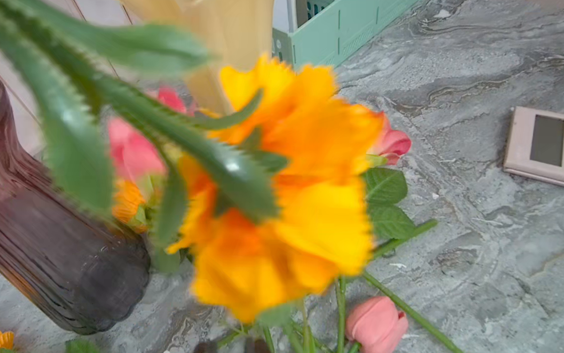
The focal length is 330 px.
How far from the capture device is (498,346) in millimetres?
276

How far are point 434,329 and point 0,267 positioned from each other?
0.313 m

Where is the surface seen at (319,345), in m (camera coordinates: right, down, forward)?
(0.028, 0.126, 0.281)

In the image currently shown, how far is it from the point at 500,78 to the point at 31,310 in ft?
1.881

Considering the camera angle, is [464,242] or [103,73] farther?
[464,242]

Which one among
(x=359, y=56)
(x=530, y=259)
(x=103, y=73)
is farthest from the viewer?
(x=359, y=56)

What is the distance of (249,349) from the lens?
0.090m

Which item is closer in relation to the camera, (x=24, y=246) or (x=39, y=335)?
(x=24, y=246)

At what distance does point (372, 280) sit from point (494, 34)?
0.367m

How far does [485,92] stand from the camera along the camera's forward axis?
0.419 m

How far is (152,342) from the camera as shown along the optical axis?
0.292 m

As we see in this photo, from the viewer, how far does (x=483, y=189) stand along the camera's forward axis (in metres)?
0.349

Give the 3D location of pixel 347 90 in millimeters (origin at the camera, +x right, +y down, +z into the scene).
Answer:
(81, -105, 445)

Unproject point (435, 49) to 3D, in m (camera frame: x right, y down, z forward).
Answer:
(0.197, -0.156, 0.469)

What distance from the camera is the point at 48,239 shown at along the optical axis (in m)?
0.215

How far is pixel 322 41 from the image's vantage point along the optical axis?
0.424 metres

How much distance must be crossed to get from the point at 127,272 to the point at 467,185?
328 millimetres

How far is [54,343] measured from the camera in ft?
0.974

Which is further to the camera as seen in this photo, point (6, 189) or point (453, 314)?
point (453, 314)

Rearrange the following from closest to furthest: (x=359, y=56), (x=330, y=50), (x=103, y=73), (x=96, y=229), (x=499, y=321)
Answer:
(x=103, y=73) < (x=96, y=229) < (x=499, y=321) < (x=330, y=50) < (x=359, y=56)

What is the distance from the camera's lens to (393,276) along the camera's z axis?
0.310 meters

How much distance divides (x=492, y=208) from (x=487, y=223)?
1.6 cm

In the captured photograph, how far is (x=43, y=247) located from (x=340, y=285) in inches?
9.33
